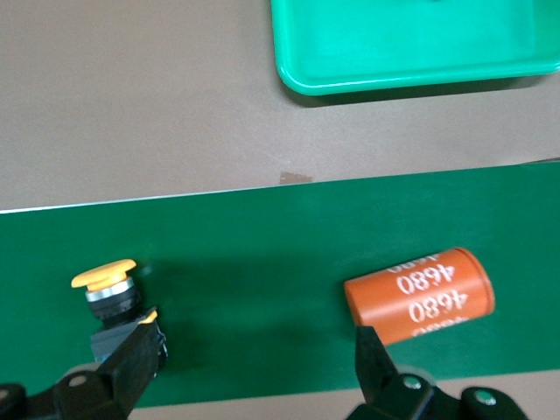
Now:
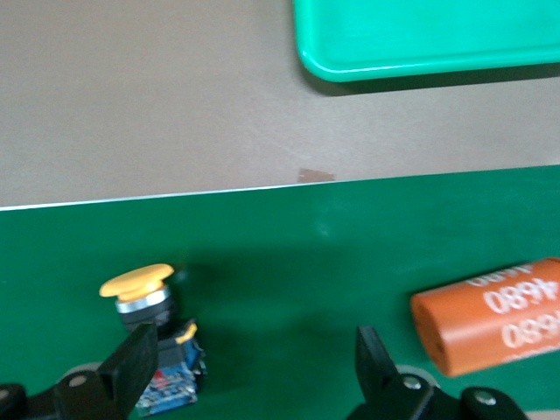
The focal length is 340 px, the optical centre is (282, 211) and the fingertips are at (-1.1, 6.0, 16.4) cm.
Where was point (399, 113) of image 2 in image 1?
[368, 122]
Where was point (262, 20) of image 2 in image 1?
[245, 40]
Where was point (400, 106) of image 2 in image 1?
[369, 115]
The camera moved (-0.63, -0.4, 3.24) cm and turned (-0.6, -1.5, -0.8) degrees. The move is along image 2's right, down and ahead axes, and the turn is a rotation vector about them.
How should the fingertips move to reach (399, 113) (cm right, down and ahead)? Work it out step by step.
In image 1: (368, 122)
Lens distortion: small
Corrected for the turn = (368, 122) rotated by (0.6, 1.5, 0.8) degrees = (379, 119)
Shift in x = 379 - 399 = -20 px
Pixels from centre = 379 - 282 = 97 px
Depth = (focal length × move right - pixels from centre × move ahead) / shift = (340 × (-0.63) - 97 × 3.24) / (-20) = (-214.2 - 314.28) / (-20) = -528.48 / (-20) = 26.4 cm
Right of the camera = (x - centre x) × depth / focal length = (399 - 282) × 26.4 / 340 = 9.1 cm
Down from the camera = (y - centre y) × depth / focal length = (113 - 211) × 26.4 / 340 = -7.6 cm
From the fingertips = (right, down, depth) - fingertips = (9.1, -7.6, 26.4) - (-1.1, 6.0, 16.4) = (10.2, -13.6, 10.0) cm
Between the fingers? no
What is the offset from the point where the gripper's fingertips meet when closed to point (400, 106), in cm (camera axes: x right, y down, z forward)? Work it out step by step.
In image 1: (369, 115)
Lens distortion: small
Corrected for the turn = (369, 115) rotated by (0.6, 1.5, 0.8) degrees = (380, 112)
Shift in x = 380 - 400 = -20 px
Pixels from centre = 380 - 282 = 98 px
Depth = (focal length × move right - pixels from centre × move ahead) / shift = (340 × (-0.63) - 98 × 3.24) / (-20) = (-214.2 - 317.52) / (-20) = -531.72 / (-20) = 26.6 cm
Right of the camera = (x - centre x) × depth / focal length = (400 - 282) × 26.6 / 340 = 9.2 cm
Down from the camera = (y - centre y) × depth / focal length = (106 - 211) × 26.6 / 340 = -8.2 cm
From the fingertips = (right, down, depth) - fingertips = (9.2, -8.2, 26.6) - (-1.1, 6.0, 16.4) = (10.3, -14.2, 10.2) cm
Between the fingers? no
